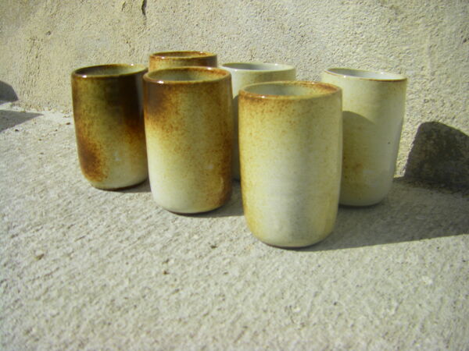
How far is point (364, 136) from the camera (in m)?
0.438
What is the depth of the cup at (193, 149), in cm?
45.8
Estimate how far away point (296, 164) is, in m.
0.362
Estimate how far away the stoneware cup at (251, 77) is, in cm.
53.4
